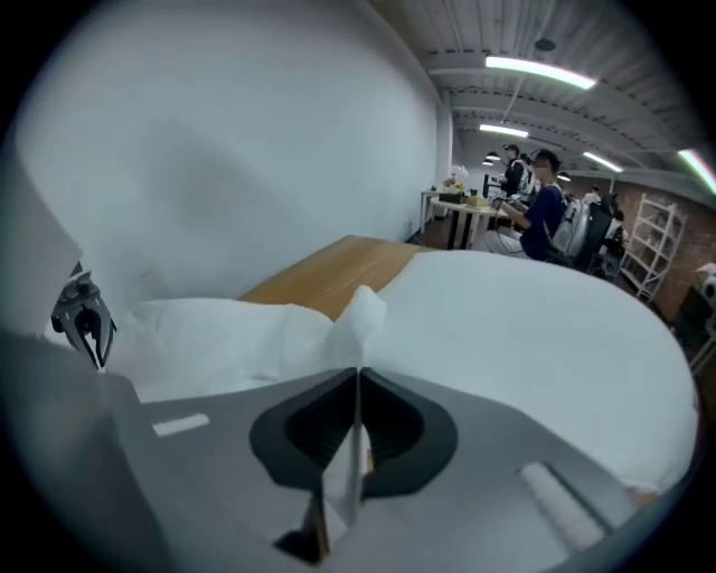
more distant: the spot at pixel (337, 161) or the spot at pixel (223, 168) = The spot at pixel (337, 161)
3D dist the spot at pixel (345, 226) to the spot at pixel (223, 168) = 89.5 centimetres
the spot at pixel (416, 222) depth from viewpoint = 276.1 centimetres
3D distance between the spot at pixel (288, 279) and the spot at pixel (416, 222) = 276.3 centimetres
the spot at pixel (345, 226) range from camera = 126.5 centimetres
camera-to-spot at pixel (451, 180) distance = 269.4 centimetres
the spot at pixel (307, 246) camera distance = 100.9 centimetres
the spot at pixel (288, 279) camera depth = 53.6 centimetres
